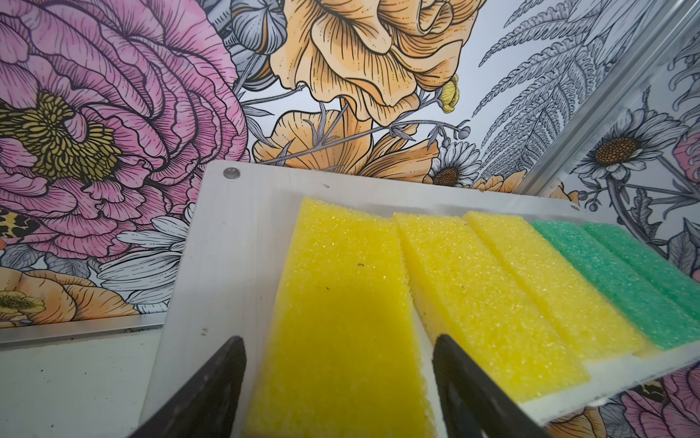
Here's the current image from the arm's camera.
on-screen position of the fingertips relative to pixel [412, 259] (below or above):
below
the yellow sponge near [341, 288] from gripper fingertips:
2.7 cm
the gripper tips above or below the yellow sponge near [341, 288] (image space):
below
